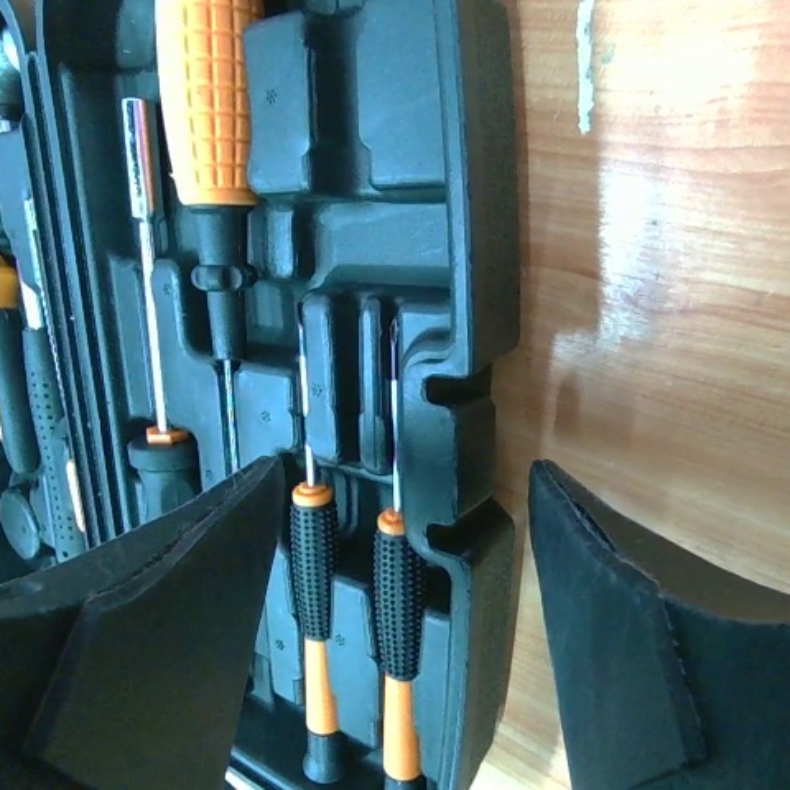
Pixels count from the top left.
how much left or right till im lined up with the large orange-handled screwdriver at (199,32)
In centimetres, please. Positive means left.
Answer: 4.9
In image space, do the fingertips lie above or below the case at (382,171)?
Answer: below
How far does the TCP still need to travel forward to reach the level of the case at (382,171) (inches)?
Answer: 1.7
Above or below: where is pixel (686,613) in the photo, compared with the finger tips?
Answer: below
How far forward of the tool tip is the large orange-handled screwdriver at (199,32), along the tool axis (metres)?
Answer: 0.083
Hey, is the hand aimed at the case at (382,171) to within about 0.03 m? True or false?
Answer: false
